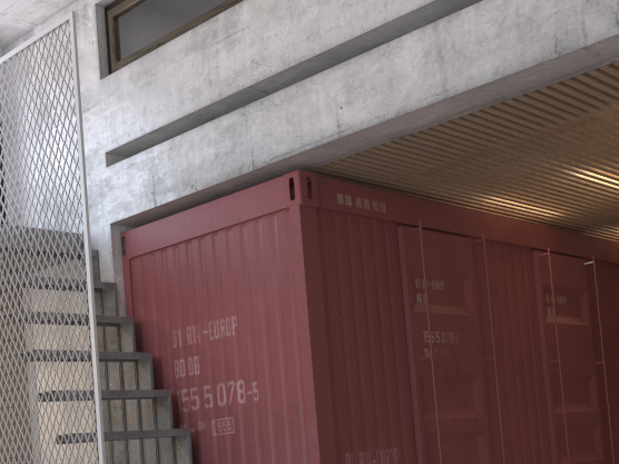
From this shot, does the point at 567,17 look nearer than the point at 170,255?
Yes

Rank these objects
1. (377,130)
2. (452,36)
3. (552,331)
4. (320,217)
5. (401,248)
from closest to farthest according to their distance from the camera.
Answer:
1. (452,36)
2. (377,130)
3. (320,217)
4. (401,248)
5. (552,331)

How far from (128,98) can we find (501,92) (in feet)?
10.3

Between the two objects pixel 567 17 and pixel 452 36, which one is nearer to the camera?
pixel 567 17

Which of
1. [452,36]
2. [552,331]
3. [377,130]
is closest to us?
[452,36]

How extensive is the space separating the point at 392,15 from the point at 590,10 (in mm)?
1252

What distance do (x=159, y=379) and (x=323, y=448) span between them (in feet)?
5.53

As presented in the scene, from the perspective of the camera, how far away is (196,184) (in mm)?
6936

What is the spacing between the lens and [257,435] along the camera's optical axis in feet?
21.1

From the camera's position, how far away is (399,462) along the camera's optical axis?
662 centimetres

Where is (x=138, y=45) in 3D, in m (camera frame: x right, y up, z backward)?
(-1.30, 1.39, -7.71)

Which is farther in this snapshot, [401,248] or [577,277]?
[577,277]

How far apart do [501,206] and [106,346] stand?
3.38 m

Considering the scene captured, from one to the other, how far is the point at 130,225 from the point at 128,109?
2.84 ft

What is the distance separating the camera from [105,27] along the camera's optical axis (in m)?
8.01

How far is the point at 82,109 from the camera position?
798cm

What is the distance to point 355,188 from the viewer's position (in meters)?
6.84

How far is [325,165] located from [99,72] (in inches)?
90.2

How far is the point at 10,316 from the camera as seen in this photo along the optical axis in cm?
674

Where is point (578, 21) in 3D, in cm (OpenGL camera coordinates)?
(132, 101, -506)

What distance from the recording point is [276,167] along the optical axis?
653cm

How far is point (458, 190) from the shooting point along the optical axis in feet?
24.7

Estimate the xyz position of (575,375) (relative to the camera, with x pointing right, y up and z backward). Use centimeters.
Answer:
(235, -127, -862)
